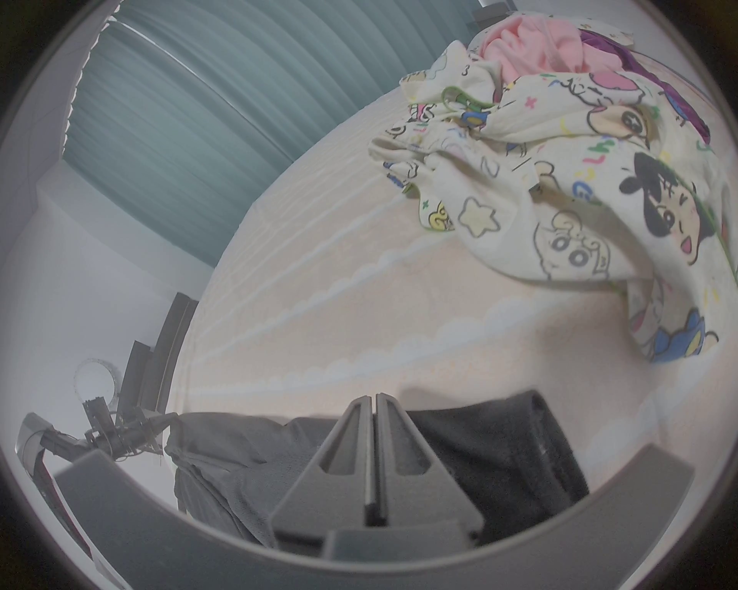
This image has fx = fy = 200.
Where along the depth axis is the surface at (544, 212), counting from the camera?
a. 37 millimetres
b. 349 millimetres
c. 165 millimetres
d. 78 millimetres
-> d
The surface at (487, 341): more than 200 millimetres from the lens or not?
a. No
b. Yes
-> a
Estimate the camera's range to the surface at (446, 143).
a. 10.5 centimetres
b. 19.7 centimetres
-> a
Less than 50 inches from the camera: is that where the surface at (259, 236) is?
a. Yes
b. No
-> a
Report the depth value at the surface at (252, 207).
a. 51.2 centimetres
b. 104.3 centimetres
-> b
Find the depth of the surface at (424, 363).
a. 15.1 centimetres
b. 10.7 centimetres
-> b
